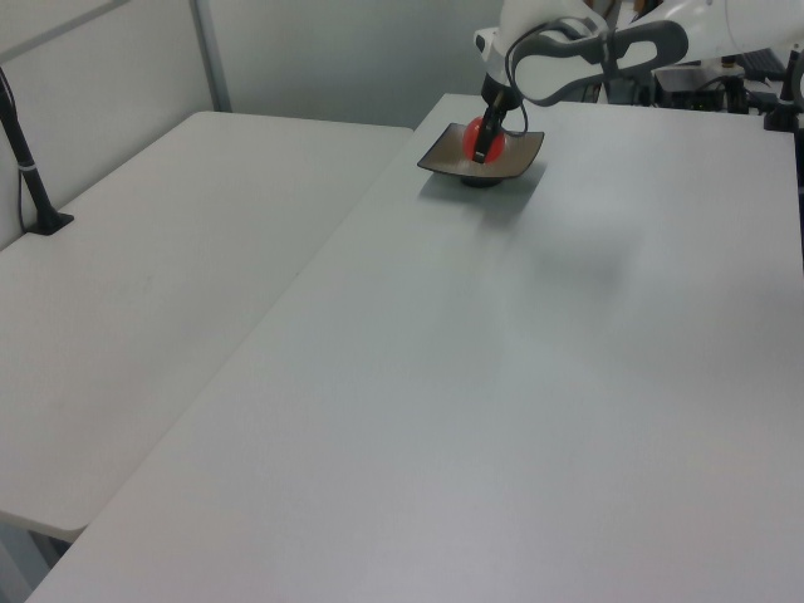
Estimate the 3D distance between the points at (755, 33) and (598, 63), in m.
0.199
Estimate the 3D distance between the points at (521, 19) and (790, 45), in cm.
38.4
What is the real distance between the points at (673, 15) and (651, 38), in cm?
3.8
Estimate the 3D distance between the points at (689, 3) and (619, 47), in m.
0.098
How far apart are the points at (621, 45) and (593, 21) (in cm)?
14.3
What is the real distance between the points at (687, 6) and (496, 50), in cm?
33.0
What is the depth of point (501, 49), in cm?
123.0
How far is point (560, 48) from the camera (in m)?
1.086
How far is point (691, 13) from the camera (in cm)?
99.1
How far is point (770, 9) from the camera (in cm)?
93.1
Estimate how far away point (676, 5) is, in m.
1.003
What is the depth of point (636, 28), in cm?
102.4
